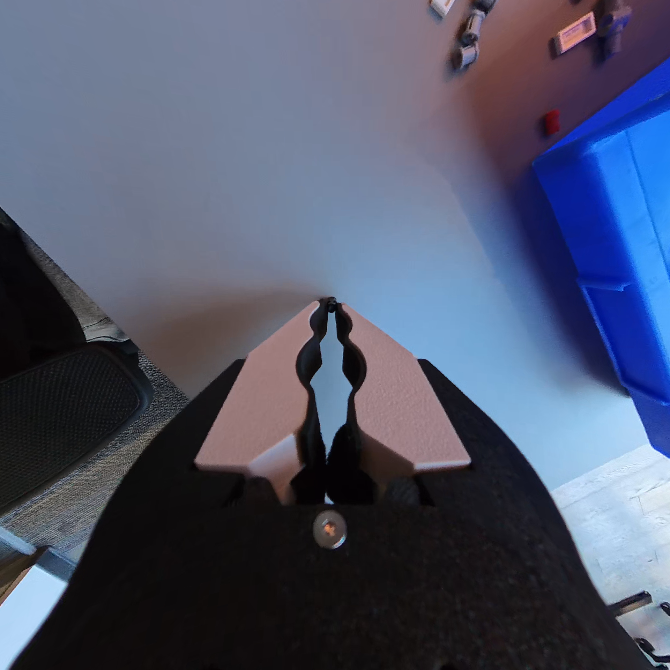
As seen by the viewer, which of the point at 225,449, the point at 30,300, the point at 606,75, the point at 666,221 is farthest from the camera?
the point at 30,300

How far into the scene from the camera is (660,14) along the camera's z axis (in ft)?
0.42

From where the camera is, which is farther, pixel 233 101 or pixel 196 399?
pixel 233 101

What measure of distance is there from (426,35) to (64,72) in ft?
0.51

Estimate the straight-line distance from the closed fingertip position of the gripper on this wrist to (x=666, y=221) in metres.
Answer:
0.20

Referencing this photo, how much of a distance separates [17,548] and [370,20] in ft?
6.10

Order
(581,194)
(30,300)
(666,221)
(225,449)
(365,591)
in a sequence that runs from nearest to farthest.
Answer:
(365,591), (225,449), (581,194), (666,221), (30,300)

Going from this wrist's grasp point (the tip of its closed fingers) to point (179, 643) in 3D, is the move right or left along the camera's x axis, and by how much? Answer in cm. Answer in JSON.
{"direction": "left", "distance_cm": 2.0}

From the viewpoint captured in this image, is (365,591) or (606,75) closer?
(365,591)

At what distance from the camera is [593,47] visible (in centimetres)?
13.1

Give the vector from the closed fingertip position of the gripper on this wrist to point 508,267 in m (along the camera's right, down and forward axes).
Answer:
(0.101, -0.024, 0.010)

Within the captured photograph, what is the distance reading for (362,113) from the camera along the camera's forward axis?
0.13m

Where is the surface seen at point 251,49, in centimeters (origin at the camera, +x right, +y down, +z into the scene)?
(-3.6, -12.3, 12.1)

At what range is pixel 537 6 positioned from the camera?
0.406 ft

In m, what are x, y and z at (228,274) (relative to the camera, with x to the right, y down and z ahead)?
(-0.057, -0.033, 0.151)

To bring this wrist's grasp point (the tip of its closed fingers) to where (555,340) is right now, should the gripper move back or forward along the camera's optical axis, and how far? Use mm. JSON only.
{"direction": "forward", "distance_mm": 29}

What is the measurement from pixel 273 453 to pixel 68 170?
163 millimetres

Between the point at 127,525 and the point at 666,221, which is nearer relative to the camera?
the point at 127,525

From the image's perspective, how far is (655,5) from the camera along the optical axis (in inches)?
4.99

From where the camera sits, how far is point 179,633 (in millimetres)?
39

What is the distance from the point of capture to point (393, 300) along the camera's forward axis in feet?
0.54

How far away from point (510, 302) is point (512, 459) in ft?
0.44

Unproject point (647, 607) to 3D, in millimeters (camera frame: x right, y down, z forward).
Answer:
(1887, 1646, 1699)

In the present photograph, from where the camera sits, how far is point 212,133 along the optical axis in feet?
0.42

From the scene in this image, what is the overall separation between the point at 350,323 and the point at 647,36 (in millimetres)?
193

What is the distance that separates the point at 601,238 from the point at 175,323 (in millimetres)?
207

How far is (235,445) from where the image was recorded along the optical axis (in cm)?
6.8
